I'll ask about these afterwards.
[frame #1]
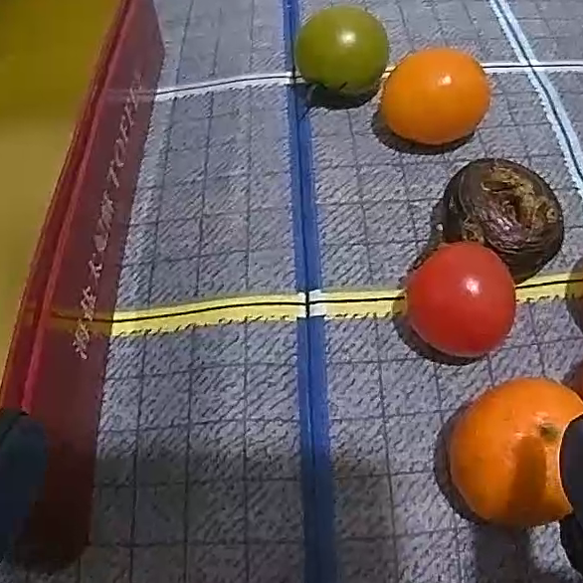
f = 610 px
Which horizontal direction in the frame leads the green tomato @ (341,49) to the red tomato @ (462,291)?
right
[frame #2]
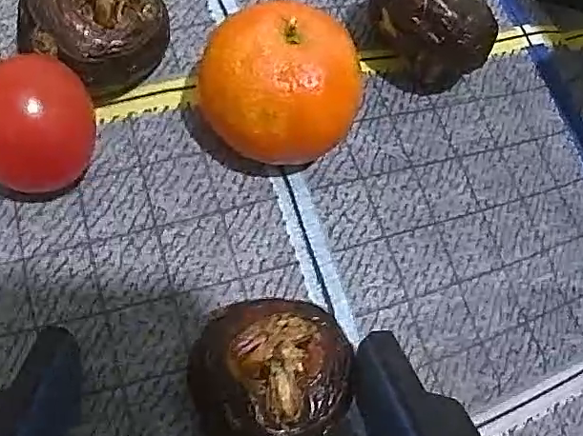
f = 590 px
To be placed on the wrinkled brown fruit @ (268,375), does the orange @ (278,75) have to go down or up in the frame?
down
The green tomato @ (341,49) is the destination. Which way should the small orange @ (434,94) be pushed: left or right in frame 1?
left
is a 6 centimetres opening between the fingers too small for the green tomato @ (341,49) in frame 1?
no
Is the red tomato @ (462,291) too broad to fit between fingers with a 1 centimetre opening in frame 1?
yes
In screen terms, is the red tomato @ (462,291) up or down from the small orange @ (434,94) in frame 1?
down
